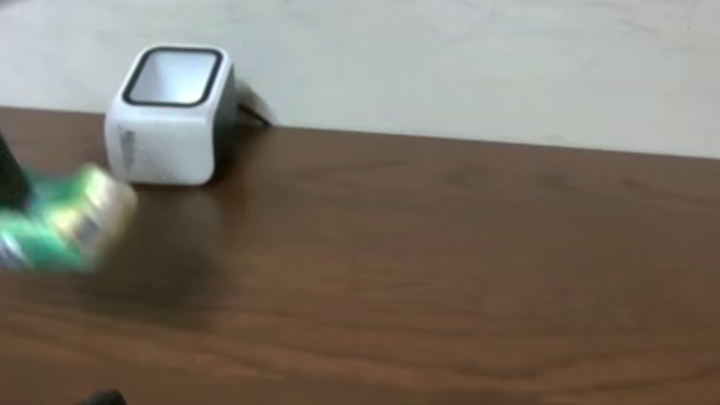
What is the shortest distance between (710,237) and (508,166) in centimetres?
18.4

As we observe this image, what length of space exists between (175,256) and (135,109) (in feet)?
0.46

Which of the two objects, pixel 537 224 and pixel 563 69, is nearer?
pixel 537 224

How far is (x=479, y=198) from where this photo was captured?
19.23 inches

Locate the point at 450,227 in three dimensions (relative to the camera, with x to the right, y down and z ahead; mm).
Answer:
(71, 20, 452)

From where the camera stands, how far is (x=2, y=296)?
1.281 ft

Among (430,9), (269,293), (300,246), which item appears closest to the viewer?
(269,293)

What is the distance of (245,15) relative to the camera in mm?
568

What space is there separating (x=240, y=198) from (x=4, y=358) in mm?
204

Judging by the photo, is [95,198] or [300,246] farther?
[300,246]

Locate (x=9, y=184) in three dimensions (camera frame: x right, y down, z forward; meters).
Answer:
(-0.156, -0.008, 0.281)

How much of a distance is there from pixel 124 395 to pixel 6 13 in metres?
0.46

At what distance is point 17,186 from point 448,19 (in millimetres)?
381

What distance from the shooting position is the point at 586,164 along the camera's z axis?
0.55 metres

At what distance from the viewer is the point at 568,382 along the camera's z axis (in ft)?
1.02

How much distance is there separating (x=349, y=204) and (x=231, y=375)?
195 millimetres

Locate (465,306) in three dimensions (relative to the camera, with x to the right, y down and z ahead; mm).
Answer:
(68, 66, 370)

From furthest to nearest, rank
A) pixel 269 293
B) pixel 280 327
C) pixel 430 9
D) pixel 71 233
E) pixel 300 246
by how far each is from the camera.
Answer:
pixel 430 9
pixel 300 246
pixel 269 293
pixel 280 327
pixel 71 233

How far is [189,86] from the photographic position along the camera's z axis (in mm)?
518

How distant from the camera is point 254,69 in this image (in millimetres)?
594

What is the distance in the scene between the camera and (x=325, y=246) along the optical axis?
433 mm

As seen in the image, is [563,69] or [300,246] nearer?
[300,246]

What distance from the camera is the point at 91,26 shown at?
1.974 feet
